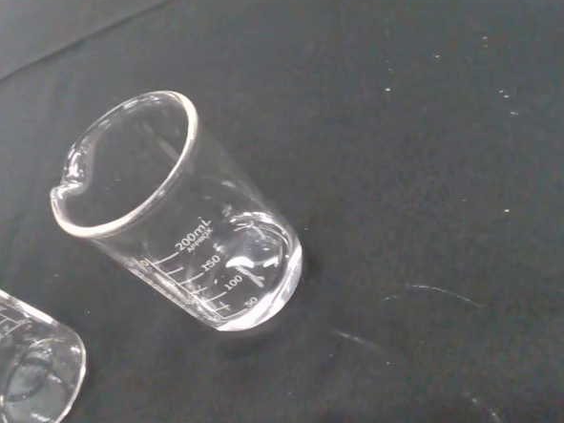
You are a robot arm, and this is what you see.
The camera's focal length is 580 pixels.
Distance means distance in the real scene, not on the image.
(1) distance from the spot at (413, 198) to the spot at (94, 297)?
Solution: Around 18.7 centimeters.
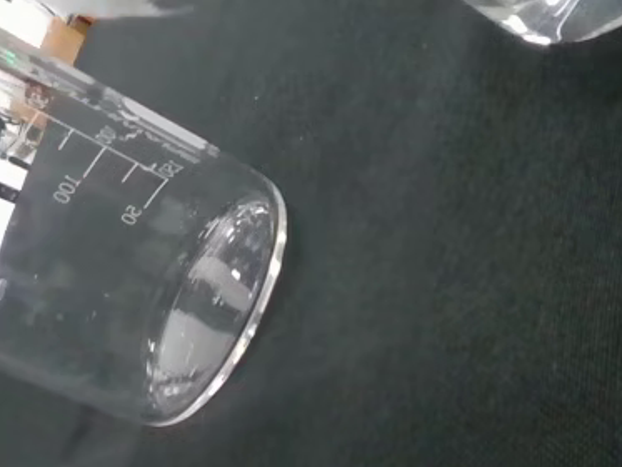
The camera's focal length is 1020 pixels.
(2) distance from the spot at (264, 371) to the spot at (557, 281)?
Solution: Around 7.9 centimeters.
